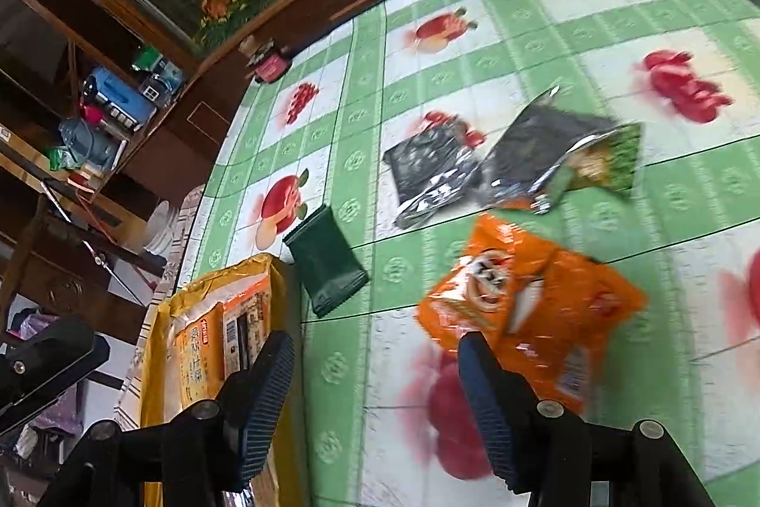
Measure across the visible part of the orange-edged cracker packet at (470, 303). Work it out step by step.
Physical size ~ 8.6 cm
Edges: (442, 348), (518, 227)
Size in pixels = sqrt((518 - 442)**2 + (348 - 227)**2) = 143 px
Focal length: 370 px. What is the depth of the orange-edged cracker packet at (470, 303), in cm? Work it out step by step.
Depth = focal length * physical size / size in pixels = 370 * 8.6 / 143 = 22.3 cm
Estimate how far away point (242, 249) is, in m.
0.394
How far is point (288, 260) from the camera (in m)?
0.334
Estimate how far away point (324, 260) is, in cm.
30.2
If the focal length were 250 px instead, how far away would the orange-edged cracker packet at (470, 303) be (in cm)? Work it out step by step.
Depth = focal length * physical size / size in pixels = 250 * 8.6 / 143 = 15.0 cm
